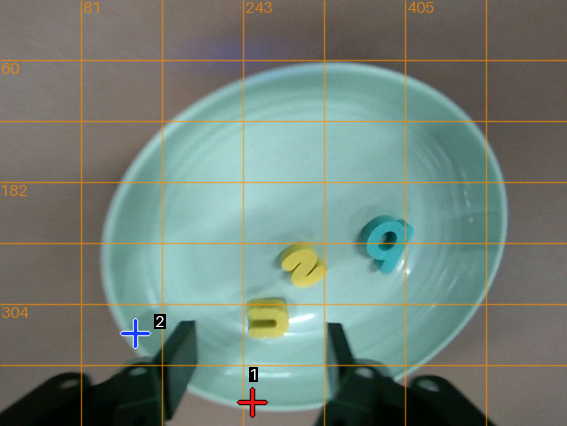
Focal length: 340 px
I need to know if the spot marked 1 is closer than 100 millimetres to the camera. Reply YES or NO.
NO.
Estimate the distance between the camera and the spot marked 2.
~171 millimetres.
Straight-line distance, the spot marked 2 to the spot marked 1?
~87 millimetres.
